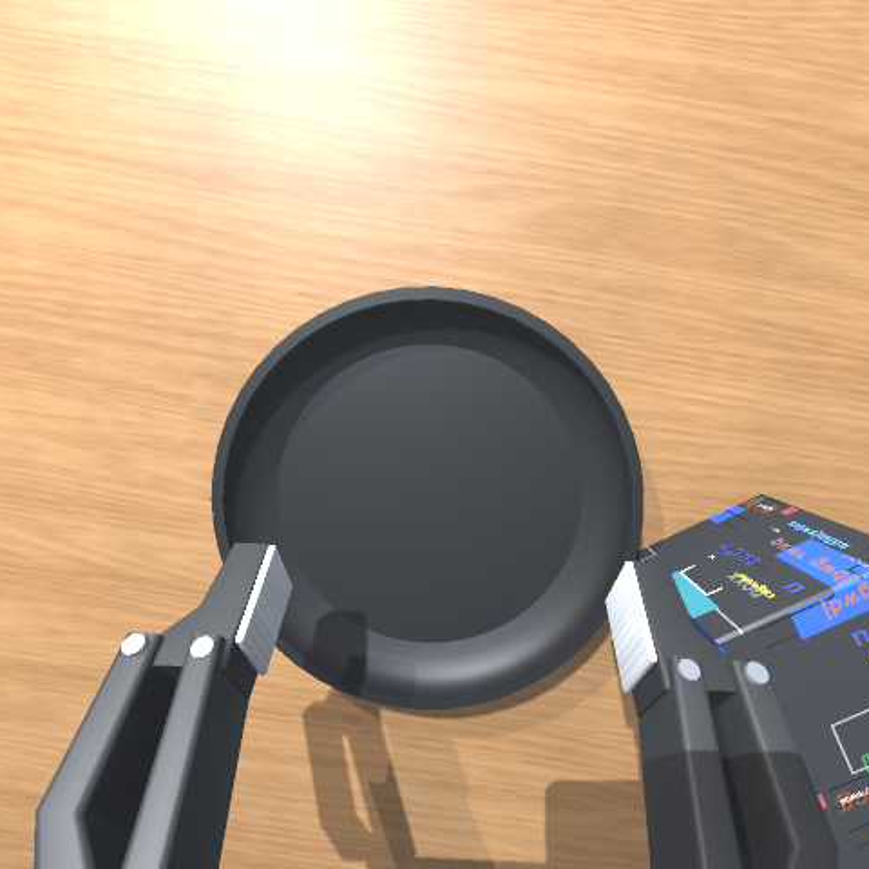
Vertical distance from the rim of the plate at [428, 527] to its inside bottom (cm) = 1.3
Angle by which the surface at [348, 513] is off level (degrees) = 0
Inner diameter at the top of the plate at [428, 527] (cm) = 13.8
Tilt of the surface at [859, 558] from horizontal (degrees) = 90
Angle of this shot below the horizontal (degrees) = 83
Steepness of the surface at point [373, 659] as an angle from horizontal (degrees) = 35
